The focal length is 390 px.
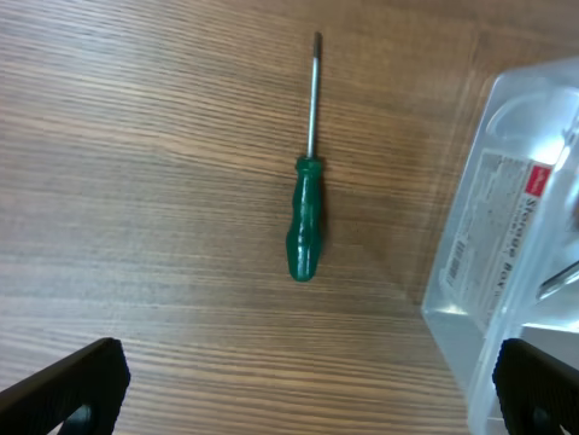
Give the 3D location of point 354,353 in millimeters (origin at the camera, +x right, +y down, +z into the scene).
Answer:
(45, 95, 270)

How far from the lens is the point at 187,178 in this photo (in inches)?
8.96

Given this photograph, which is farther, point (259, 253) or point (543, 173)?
point (259, 253)

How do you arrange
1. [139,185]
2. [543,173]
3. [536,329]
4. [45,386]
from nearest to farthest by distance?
[45,386], [543,173], [139,185], [536,329]

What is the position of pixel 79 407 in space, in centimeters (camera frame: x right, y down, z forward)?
(-4.2, 3.8, 8.0)

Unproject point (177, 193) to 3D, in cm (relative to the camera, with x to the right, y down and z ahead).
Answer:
(-6.4, -1.4, 23.0)

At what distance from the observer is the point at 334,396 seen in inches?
11.07

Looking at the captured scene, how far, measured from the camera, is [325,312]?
0.848 ft

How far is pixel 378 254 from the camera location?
0.25 meters

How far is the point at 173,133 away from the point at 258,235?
2.97 inches

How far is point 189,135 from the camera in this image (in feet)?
0.72

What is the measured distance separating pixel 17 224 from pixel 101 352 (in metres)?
0.19

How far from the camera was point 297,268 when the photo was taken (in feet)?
0.75

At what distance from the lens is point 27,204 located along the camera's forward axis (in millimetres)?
229

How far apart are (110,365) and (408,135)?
0.19 m

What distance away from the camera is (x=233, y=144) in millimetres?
222

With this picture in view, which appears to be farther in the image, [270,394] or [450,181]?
[270,394]

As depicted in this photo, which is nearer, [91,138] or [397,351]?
[91,138]

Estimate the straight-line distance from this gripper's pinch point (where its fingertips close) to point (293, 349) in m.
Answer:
0.18

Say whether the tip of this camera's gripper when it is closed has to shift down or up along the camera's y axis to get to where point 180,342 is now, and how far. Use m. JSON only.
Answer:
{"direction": "down", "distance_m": 0.048}

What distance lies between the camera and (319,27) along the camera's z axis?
0.20m

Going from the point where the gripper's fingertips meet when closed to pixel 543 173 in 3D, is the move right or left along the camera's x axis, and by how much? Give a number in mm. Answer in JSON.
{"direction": "right", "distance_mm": 91}

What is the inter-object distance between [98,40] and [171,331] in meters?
0.17

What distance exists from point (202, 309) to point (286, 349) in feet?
0.21

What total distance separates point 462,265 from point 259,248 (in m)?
0.12

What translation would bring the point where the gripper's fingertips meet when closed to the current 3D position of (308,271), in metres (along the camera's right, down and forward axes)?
(0.006, -0.003, 0.133)

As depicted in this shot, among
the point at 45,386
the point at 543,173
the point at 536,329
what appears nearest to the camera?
the point at 45,386
